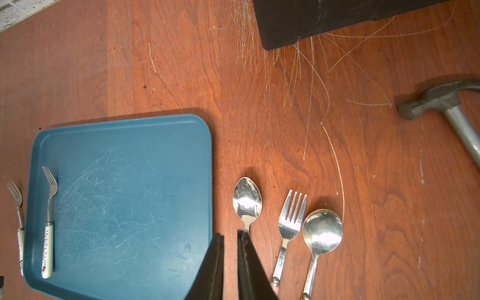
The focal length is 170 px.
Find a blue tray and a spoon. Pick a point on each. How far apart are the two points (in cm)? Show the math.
Blue tray: pixel (130, 169), depth ≈ 25.9 cm
Spoon: pixel (247, 198), depth ≈ 19.4 cm
Gap in the image plane ≈ 17.6 cm
Depth gap = 25.9 − 19.4 = 6.5 cm
Distance = √(gap in the image plane² + depth gap²) = √(17.6² + 6.5²) = 18.8 cm
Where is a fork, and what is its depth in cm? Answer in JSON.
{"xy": [47, 259], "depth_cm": 28.9}
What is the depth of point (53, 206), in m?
0.303
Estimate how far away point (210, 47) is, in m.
0.237
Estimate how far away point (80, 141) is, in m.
0.296
